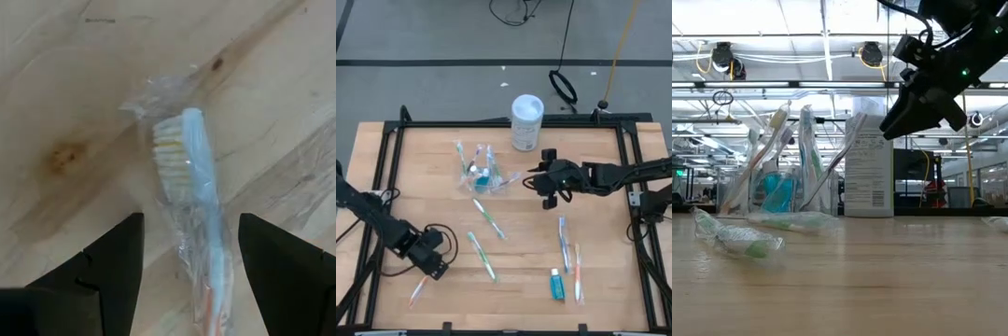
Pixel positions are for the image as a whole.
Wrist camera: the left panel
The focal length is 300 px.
**In the camera's picture, would you move the gripper up or down to point at the wrapped orange toothbrush near column 190, row 197?**
Up

